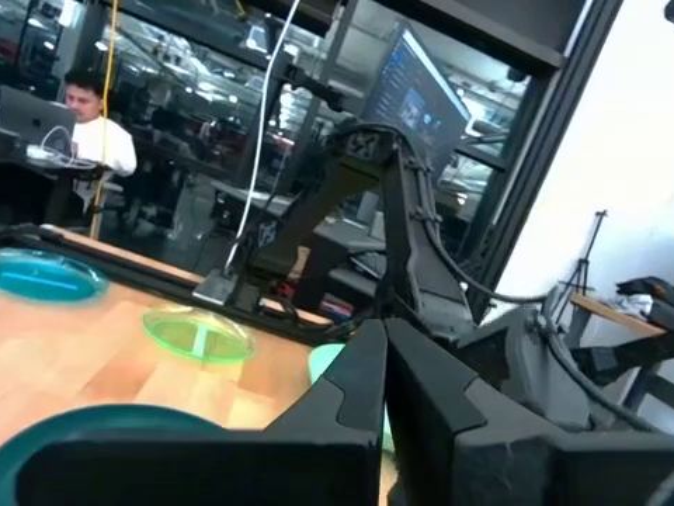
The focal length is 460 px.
In this image, the depth of the spot at <346, 152> is roughly 0.53 m.
The spot at <27, 321> sits 0.50 m from the camera.
The spot at <567, 183> has a depth from the camera of 3.28 m.
Between the spot at <445, 124> and the spot at <68, 117>, the distance is 1.68 m.
